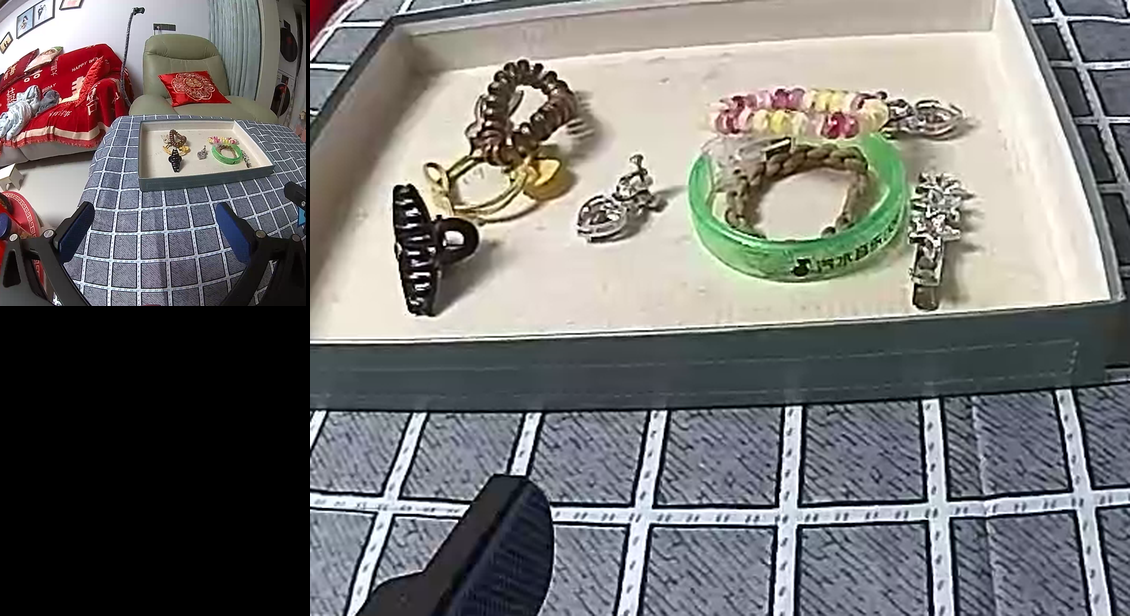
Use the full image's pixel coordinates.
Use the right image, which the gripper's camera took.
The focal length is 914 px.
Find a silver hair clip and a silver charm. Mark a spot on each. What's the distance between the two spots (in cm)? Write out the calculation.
Silver hair clip: at (935, 234), depth ≈ 29.6 cm
Silver charm: at (617, 209), depth ≈ 31.1 cm
Gap across the image ≈ 10.9 cm
Depth gap = 31.1 - 29.6 = 1.5 cm
Straight-line distance = √(gap across the image² + depth gap²) = √(10.9² + 1.5²) = 11.0 cm
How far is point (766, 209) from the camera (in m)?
0.317
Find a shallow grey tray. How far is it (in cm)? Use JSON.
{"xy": [643, 372], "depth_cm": 24.6}
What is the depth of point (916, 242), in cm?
29.6
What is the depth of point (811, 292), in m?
0.288
